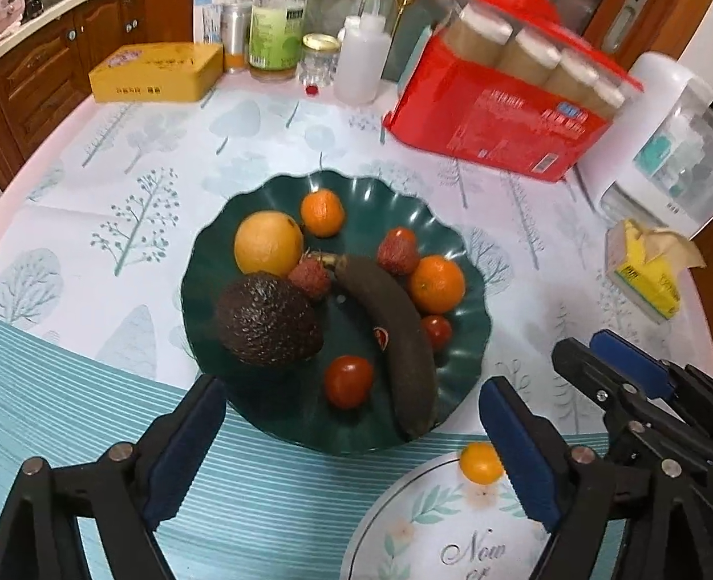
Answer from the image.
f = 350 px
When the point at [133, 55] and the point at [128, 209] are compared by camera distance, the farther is the point at [133, 55].
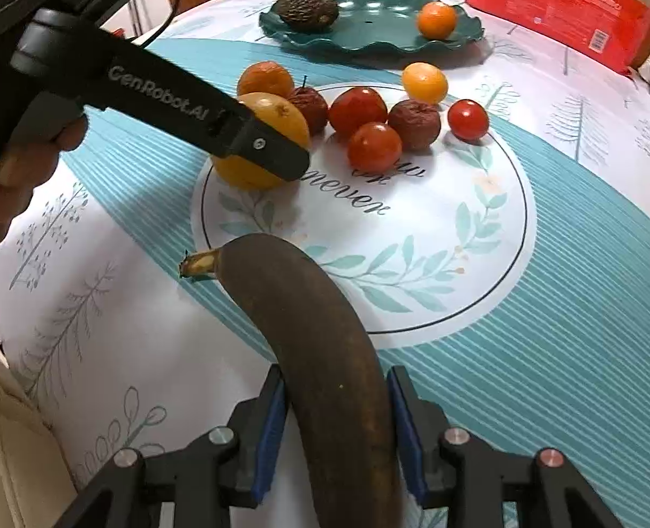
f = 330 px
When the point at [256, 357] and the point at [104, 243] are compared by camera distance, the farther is the point at [104, 243].
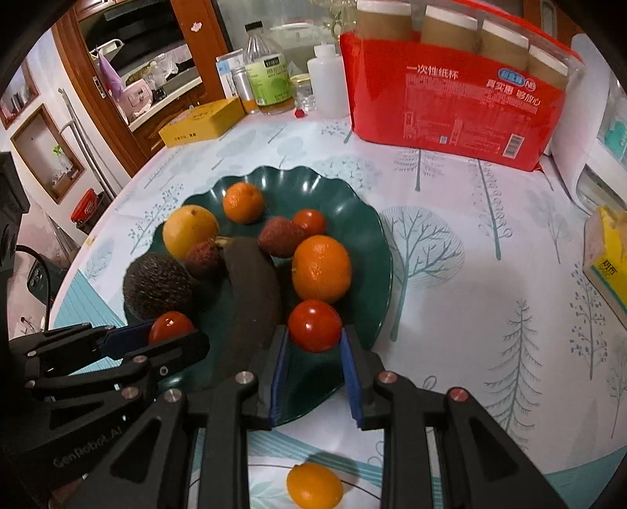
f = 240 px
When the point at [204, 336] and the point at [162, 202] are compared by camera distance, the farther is the point at [162, 202].
